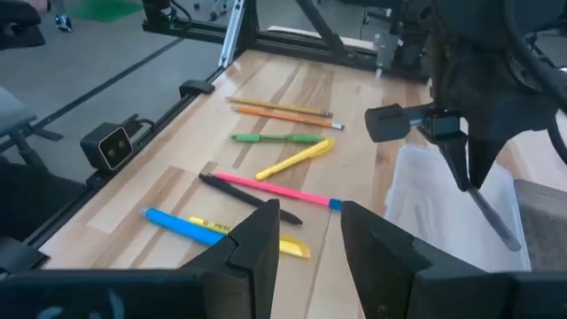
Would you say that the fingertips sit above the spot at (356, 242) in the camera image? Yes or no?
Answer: Yes
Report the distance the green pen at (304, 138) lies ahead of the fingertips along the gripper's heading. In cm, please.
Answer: Approx. 32.1 centimetres
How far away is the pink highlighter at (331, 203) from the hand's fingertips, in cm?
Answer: Approx. 24.1 centimetres
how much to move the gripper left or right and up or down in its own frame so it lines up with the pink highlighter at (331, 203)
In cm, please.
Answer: Right: 4.5 centimetres, down: 11.2 centimetres
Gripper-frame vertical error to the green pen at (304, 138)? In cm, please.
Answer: Down: 6.5 centimetres
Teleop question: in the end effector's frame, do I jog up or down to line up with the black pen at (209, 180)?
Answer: Down
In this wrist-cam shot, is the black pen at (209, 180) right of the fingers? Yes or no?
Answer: No
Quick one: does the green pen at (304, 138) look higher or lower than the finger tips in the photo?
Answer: Higher
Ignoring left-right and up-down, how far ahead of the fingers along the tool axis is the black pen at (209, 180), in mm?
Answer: Approx. 235 millimetres
